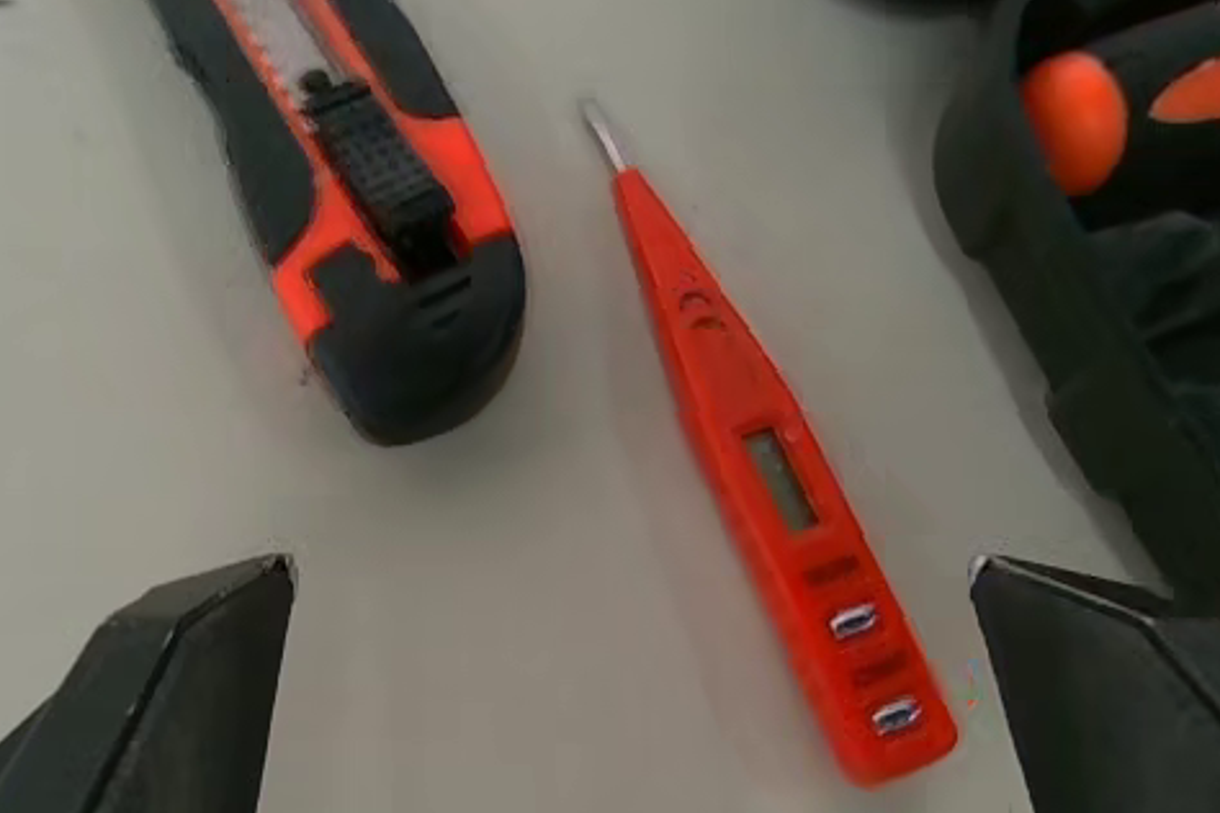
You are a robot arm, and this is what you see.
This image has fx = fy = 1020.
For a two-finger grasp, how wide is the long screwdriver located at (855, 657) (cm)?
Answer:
about 1.7 cm
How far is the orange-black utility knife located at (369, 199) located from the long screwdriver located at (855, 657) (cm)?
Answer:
about 10.0 cm
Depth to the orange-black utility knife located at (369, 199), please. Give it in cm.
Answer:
about 15.4 cm
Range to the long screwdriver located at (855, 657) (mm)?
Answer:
about 147 mm
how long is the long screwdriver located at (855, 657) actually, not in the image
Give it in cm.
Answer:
about 12.2 cm
